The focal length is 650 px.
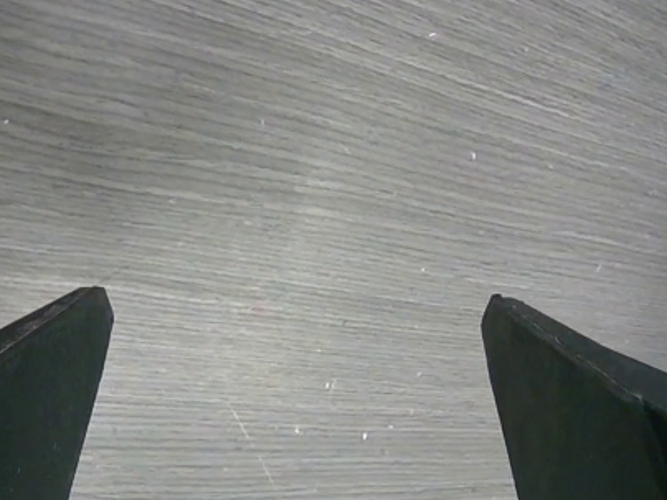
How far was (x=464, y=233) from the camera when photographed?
28.2cm

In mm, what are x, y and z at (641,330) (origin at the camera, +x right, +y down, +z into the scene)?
(165, 43, 354)

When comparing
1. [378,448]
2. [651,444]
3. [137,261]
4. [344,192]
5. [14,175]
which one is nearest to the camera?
[651,444]

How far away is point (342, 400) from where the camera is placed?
0.276 metres

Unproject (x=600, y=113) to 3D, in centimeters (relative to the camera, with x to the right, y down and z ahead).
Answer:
(12.2, -6.3, 30.0)

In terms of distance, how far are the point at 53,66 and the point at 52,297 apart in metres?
0.075

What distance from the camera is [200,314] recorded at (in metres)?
0.236

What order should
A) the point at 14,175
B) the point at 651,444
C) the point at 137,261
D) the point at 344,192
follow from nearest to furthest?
the point at 651,444, the point at 14,175, the point at 137,261, the point at 344,192

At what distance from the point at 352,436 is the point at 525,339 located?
0.174 meters

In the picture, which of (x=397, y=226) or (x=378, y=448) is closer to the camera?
(x=397, y=226)

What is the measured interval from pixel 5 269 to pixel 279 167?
0.324 feet

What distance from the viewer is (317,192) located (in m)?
0.245

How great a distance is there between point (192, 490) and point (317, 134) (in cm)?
14.7

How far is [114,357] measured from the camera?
226 mm

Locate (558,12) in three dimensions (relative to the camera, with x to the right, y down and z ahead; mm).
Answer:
(95, -101, 274)

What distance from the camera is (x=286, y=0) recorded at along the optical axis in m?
0.221

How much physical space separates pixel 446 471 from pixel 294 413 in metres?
0.094

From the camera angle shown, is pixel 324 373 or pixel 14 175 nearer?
pixel 14 175

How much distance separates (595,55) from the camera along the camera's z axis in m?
0.289

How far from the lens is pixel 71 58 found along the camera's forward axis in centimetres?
19.5

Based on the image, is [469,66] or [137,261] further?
[469,66]

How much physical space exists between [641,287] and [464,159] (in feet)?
0.463

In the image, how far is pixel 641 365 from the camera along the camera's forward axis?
10.3cm
